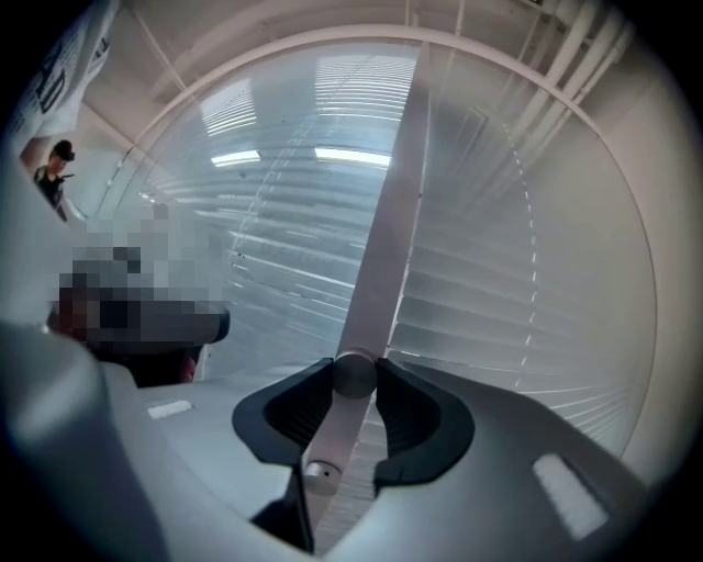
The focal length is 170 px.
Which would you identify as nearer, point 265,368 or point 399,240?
point 399,240

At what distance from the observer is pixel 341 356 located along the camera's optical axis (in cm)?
10.0

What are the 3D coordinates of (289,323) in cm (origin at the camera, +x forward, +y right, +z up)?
(15.8, -6.4, -4.5)

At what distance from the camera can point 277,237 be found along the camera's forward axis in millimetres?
175

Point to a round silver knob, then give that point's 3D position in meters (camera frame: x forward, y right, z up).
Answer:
(354,375), at (0.097, 0.001, -0.062)

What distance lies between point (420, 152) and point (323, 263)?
5.61 inches

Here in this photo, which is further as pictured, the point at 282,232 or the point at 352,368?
the point at 282,232

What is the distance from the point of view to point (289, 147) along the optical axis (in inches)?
7.85

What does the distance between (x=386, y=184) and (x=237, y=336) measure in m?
0.215

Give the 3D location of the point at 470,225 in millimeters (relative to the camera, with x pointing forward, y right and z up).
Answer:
(154, 128, 58)

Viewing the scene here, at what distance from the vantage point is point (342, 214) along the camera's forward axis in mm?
172

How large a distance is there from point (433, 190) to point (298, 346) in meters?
0.221

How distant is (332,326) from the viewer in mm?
153

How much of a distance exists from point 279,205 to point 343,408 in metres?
0.215

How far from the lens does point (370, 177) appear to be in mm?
176

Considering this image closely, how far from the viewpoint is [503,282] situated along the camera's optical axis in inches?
5.55

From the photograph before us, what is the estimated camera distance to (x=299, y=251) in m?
0.169
